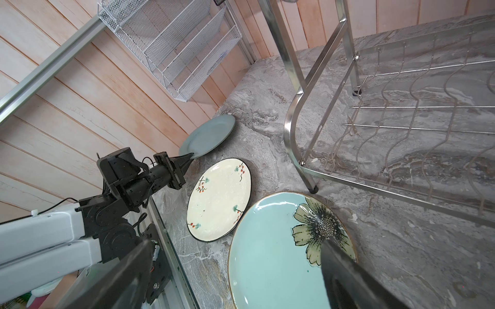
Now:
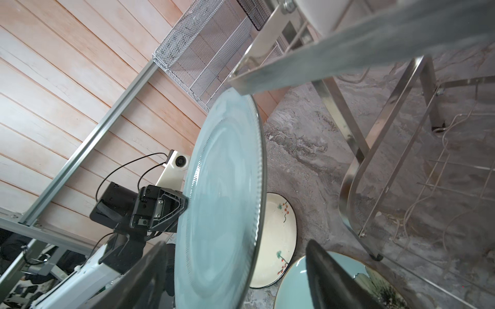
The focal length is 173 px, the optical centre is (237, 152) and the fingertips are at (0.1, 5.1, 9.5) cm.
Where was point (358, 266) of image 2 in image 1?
[300, 198]
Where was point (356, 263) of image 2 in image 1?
[299, 196]
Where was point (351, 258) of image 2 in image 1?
[295, 193]
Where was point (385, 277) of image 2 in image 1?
[319, 201]
